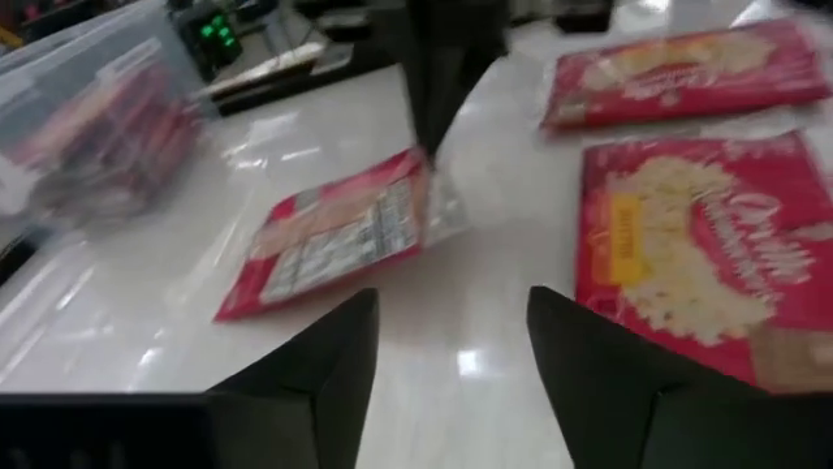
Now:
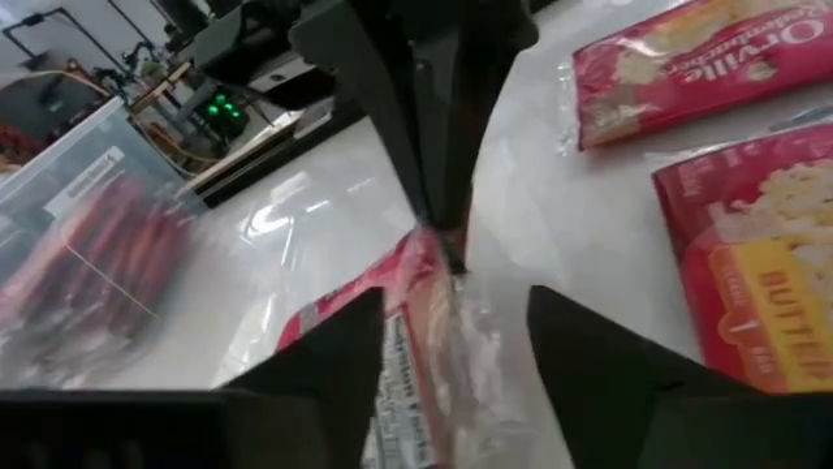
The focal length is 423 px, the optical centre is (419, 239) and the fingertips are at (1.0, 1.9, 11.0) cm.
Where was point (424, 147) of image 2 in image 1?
[431, 103]
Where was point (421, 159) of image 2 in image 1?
[426, 109]
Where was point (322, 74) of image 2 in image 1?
[367, 29]
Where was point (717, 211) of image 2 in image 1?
[611, 176]
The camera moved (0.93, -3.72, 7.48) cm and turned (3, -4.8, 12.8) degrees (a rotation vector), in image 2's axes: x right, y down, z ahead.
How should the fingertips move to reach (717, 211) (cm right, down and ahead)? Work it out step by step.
Match in image 1: (611, 176)
Lens distortion: small
Without the rotation = (611, 176) rotated by (-3, 4.8, -12.8) degrees = (636, 150)
Shift in x = 636 - 717 = -81 px
Pixels from centre = 636 - 419 = 217 px
Depth = (focal length * move right - pixels from centre * move ahead) / shift = (423 * 0.93 - 217 * 7.48) / (-81) = (393.39 - 1623.16) / (-81) = -1229.77 / (-81) = 15.2 cm
Right of the camera = (x - centre x) * depth / focal length = (717 - 419) * 15.2 / 423 = 10.7 cm
Down from the camera = (y - centre y) * depth / focal length = (211 - 239) * 15.2 / 423 = -1.0 cm
From the fingertips = (right, down, depth) - fingertips = (10.7, -1.0, 15.2) - (1.0, 1.9, 11.0) = (9.7, -2.9, 4.2) cm
If I closed now, would that point be between the fingertips? no
